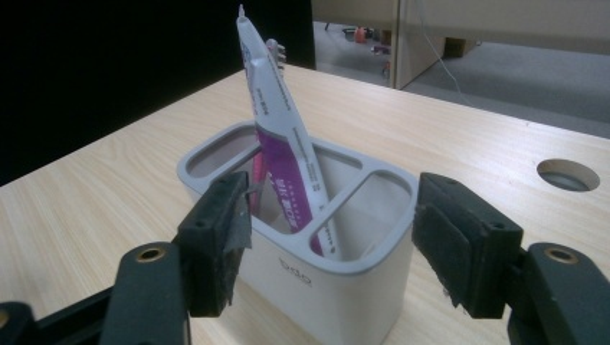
Tell me the distance from the viewpoint to the holder at <346, 286>. Measure in cm.
13.6
